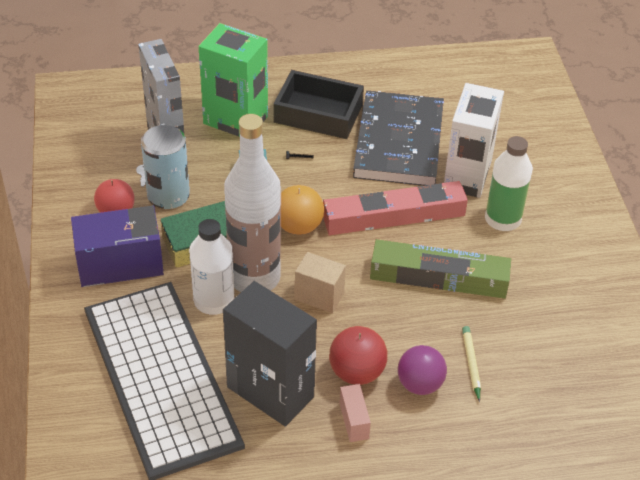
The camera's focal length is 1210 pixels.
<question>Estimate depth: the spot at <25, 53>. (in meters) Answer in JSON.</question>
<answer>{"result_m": 3.1}</answer>
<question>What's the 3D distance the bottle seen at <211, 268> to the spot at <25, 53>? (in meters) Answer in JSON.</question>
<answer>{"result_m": 1.6}</answer>
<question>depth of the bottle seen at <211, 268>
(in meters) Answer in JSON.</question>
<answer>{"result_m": 1.7}</answer>
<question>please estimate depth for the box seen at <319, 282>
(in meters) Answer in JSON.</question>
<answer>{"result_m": 1.7}</answer>
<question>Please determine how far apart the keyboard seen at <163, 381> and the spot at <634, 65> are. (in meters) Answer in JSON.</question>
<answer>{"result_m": 1.9}</answer>
